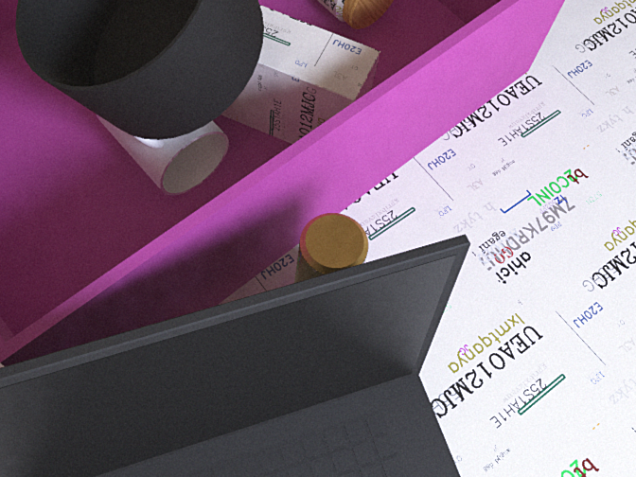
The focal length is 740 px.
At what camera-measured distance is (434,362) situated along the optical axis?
2.185 ft

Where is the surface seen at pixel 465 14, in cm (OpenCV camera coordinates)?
(16.6, -25.3, 83.5)

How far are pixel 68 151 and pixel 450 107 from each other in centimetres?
37.9

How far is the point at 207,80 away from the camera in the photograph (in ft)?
1.81

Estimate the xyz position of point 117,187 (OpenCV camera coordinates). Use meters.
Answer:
(-0.195, -0.049, 0.716)

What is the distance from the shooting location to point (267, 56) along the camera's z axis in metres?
0.67

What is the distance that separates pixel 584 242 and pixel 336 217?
29.7 cm

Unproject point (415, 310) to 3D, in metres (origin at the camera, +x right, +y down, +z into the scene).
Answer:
(0.070, 0.052, 0.527)

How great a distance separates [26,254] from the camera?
26.68 inches

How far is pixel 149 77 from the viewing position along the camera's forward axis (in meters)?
0.52

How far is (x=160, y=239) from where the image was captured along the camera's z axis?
511 mm

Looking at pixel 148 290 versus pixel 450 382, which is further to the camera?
pixel 450 382

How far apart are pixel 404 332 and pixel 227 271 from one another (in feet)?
0.54

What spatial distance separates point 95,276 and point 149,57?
0.669 ft

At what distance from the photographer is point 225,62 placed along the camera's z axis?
55.7 cm

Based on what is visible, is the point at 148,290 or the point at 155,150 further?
the point at 155,150

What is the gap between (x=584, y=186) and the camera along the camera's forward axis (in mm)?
762

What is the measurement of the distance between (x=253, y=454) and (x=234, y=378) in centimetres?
12.2

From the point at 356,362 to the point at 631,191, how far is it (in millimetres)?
380

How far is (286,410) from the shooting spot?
60.6 cm
